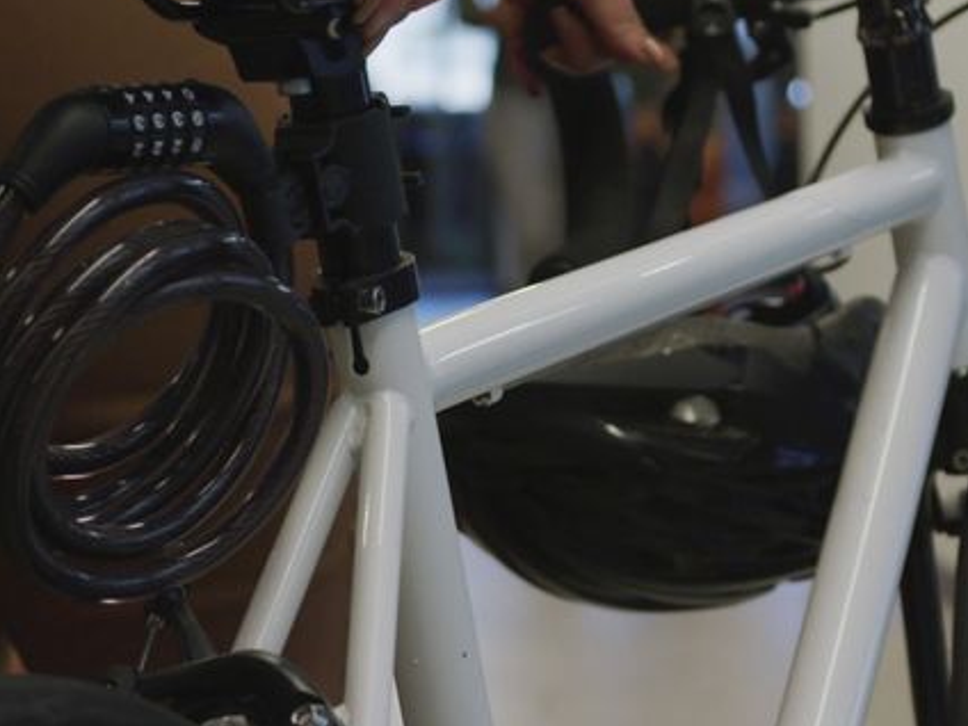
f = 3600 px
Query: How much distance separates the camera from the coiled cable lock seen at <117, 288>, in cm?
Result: 112.4 cm
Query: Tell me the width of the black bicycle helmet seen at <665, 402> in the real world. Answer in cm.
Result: 17.9 cm
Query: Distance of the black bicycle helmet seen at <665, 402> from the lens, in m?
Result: 1.557 m
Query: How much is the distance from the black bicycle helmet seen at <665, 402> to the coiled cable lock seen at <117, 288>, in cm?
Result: 46.4 cm
